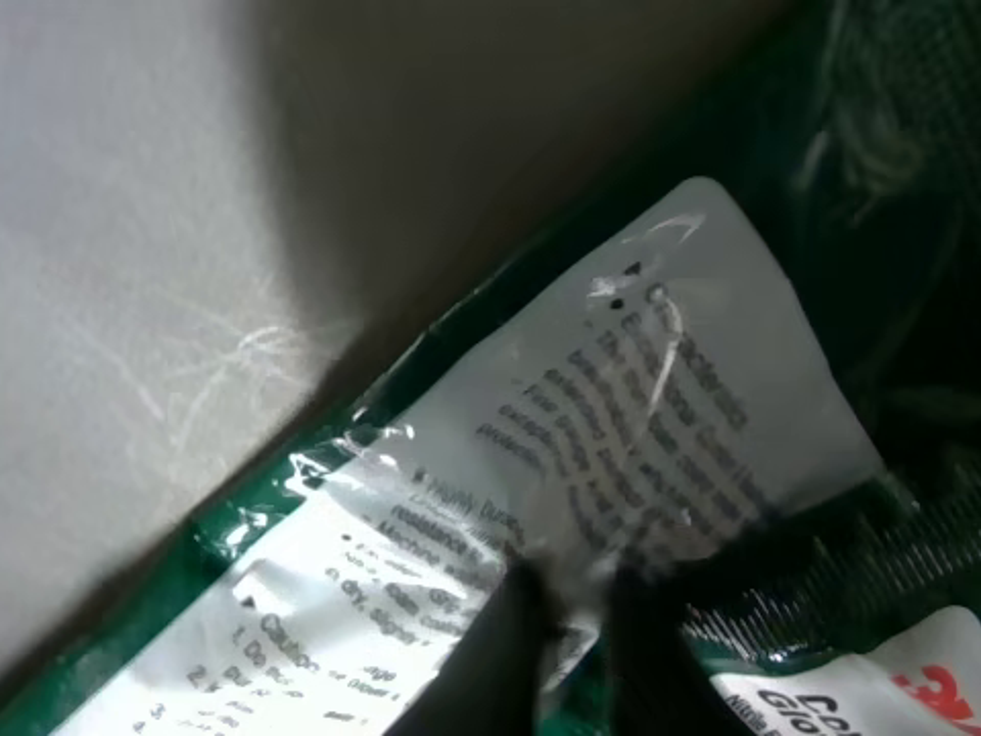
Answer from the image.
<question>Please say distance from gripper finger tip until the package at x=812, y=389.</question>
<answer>0.047 meters</answer>
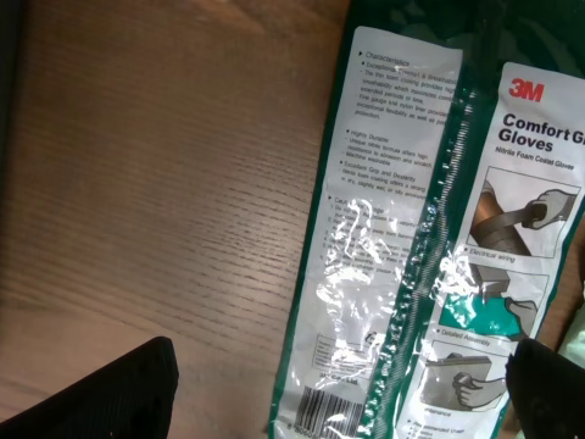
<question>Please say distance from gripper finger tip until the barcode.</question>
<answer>0.155 meters</answer>
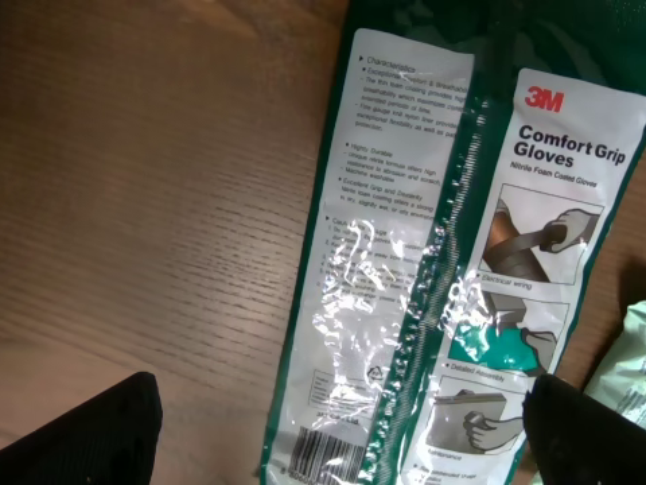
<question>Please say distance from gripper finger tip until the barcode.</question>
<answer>0.157 meters</answer>
